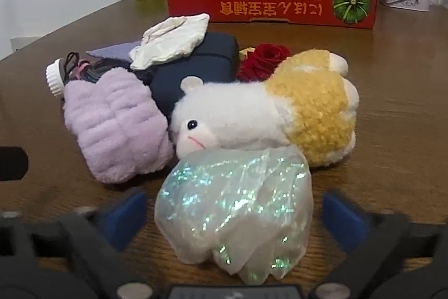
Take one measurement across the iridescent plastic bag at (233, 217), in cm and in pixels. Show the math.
Actual size ≈ 5.0 cm
Edge pixels: (231, 150), (236, 273)
Size in the image = sqrt((236 - 231)^2 + (273 - 150)^2) = 123 px
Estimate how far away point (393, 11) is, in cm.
57.9
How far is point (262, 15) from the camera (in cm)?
49.4
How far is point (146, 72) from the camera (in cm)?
31.5
